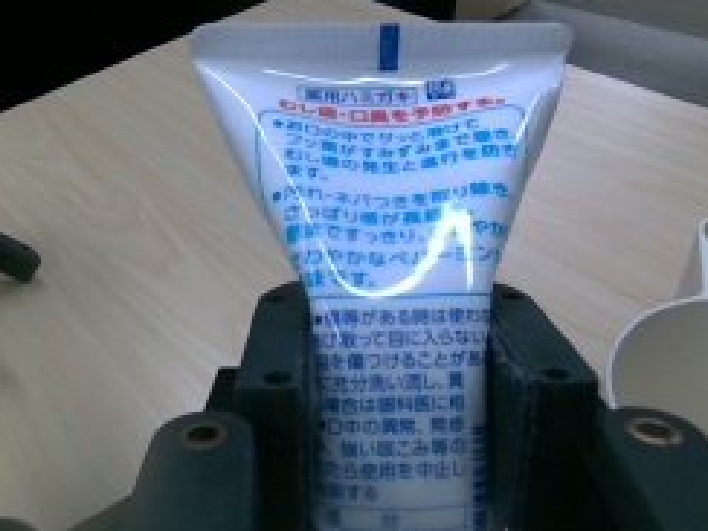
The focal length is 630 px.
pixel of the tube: x=387, y=221
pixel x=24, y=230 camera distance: 41 centimetres
